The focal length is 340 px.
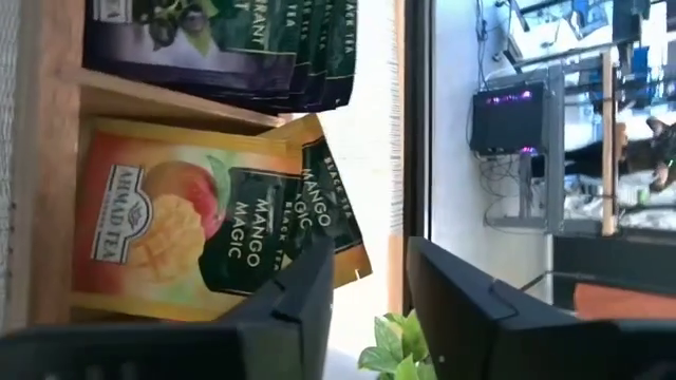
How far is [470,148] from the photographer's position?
2561 mm

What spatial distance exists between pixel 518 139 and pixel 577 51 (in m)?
1.094

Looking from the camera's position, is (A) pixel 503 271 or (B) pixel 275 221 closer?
(B) pixel 275 221

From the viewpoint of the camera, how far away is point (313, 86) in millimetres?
119

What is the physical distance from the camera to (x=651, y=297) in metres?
3.325

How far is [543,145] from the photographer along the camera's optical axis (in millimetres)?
2318

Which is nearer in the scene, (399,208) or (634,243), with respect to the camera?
(399,208)

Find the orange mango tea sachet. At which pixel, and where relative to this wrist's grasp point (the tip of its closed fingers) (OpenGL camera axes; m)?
(201, 238), offset (-0.058, 0.003, -0.003)

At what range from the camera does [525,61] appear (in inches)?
123.95

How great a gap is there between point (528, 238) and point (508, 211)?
3.885 feet

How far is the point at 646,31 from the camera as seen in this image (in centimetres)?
244.5

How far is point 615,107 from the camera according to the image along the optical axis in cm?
222.9

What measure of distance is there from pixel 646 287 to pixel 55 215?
15.021 ft

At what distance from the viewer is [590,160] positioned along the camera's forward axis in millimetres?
2407

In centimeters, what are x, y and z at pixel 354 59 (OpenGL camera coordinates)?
(0.3, 4.8, -12.4)

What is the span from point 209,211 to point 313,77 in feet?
0.188

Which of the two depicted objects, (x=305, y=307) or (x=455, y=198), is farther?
(x=455, y=198)

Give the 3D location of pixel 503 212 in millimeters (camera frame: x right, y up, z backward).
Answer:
(1331, -172, -2878)
